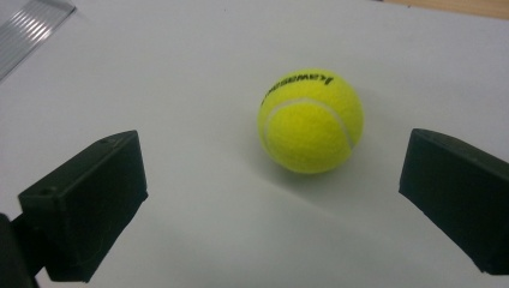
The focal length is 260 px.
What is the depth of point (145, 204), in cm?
20.5
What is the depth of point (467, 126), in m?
0.181
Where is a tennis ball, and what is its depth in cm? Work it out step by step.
Position in the image: (310, 115)
Edges: (283, 166), (337, 75)
Span in pixels = √((337 - 283)² + (166 - 75)²) = 106 px
True span ≈ 6.3 cm
Distance from the camera = focal length · true span / span in pixels = 260 · 6.3 / 106 = 15.5 cm
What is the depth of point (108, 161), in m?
0.069
